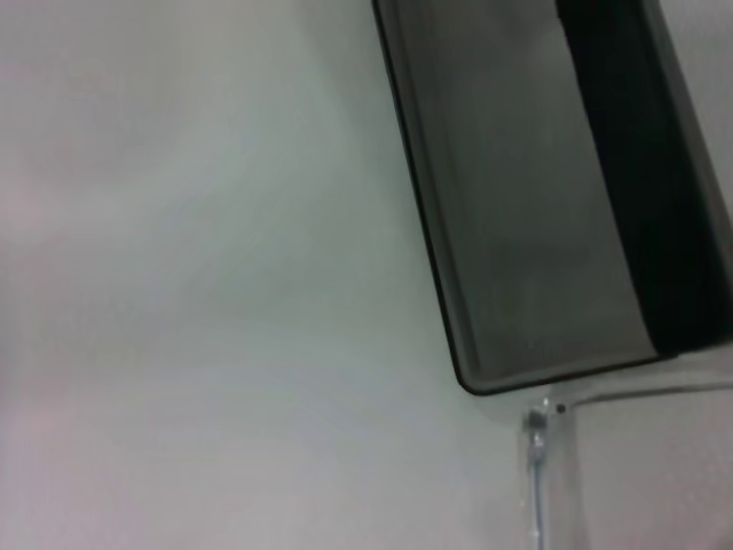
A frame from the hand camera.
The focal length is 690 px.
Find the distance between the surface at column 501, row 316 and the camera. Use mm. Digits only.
233
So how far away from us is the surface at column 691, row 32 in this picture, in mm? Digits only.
243
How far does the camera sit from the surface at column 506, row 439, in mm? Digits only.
227
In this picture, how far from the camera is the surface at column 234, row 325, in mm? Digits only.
241
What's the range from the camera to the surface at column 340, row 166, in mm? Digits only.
247
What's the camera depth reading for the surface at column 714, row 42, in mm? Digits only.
242
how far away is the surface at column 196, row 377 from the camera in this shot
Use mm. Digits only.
239
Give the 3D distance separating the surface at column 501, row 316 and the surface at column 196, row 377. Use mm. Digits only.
106
